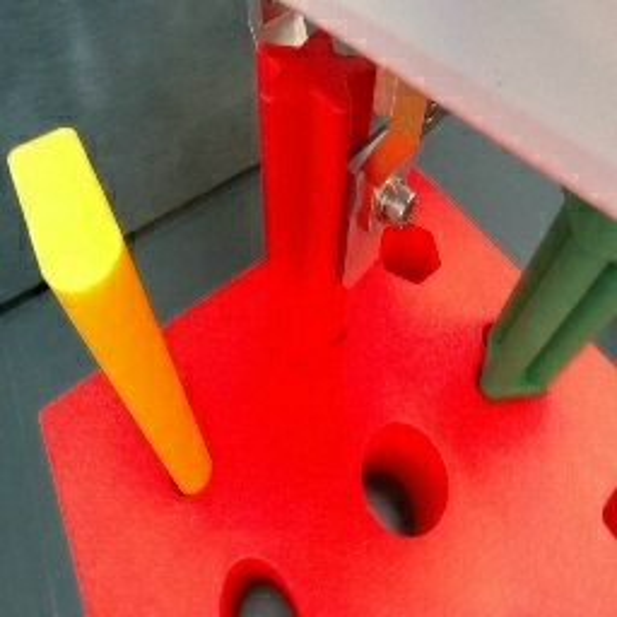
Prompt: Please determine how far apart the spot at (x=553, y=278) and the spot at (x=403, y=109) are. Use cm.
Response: 6.9 cm.

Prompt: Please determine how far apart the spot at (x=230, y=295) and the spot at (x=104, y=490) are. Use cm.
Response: 8.6 cm.

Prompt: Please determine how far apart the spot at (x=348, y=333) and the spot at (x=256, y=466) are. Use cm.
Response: 6.5 cm.

